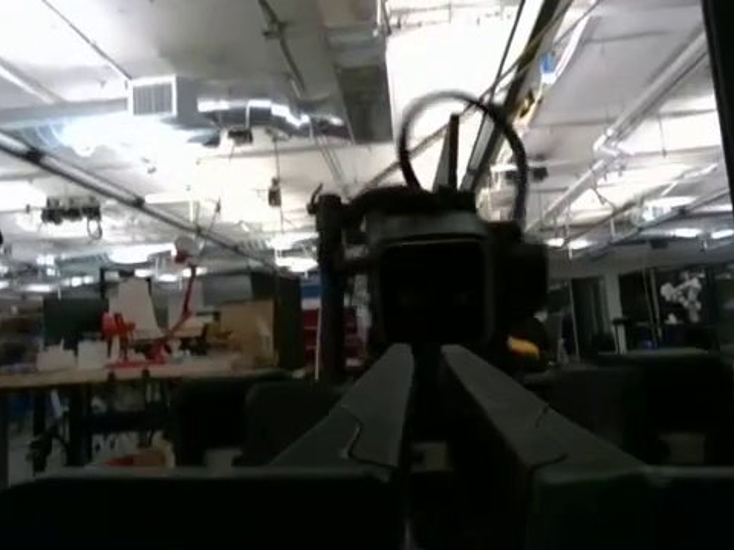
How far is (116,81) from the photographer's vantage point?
12.094 feet

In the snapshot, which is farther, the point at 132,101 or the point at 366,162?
the point at 366,162

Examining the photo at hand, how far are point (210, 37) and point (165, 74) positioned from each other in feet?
1.823

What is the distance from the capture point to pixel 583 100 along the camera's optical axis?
3956 mm

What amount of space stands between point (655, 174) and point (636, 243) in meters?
0.736

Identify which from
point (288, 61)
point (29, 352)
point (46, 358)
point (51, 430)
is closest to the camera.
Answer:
point (46, 358)

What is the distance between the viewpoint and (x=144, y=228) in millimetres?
5325

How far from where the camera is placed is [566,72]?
141.54 inches

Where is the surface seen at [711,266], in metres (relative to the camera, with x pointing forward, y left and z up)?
(4.979, -3.571, 0.087)

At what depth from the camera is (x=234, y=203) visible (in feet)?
18.208

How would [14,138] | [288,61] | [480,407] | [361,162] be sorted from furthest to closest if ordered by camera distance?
[361,162] → [14,138] → [288,61] → [480,407]

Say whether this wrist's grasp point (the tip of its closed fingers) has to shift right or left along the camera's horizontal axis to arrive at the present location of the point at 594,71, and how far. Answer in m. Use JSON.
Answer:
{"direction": "right", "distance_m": 1.655}

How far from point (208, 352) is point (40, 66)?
253.6 cm

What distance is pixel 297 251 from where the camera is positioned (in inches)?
219.04

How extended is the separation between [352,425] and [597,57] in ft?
13.250

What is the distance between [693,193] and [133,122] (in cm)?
540.2

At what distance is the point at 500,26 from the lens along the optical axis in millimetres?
3222

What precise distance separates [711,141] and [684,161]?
498mm

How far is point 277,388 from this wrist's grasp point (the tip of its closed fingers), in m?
0.062

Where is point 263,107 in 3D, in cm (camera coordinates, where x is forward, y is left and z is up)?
(391.3, 80.7, 131.2)

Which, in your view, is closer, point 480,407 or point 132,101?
point 480,407

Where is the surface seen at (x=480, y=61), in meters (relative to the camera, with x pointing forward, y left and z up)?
(3.533, -0.819, 1.531)

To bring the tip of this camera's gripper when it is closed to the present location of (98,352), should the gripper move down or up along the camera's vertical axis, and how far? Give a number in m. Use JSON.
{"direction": "down", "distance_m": 0.355}

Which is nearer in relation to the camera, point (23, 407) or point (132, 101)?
point (23, 407)

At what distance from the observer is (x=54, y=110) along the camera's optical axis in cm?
376.8

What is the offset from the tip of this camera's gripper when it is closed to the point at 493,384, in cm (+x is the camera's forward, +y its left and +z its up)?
(-2.7, -0.8, 0.2)

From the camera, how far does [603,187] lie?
522.1 cm
